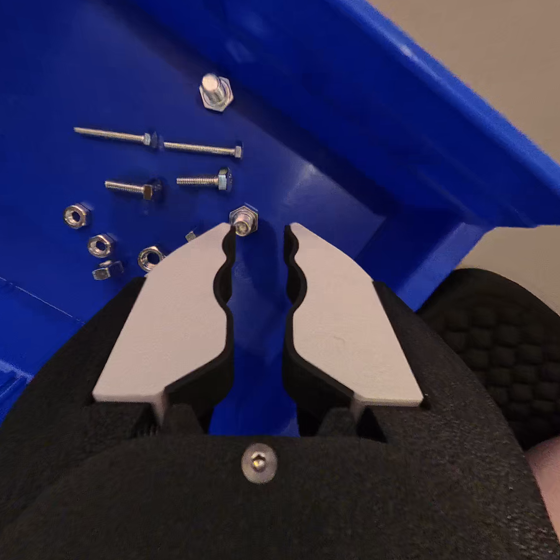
**is point (432, 503) more distant from the lens than point (219, 233)
True or false?**
false

**What's the depth to point (253, 302)?**
approx. 20.7cm

**Compared with point (343, 481), is point (559, 523) farther from the camera? True or false?**
true

**Which one is closer to the lens, point (277, 342) or point (264, 224), in this image?**
point (264, 224)

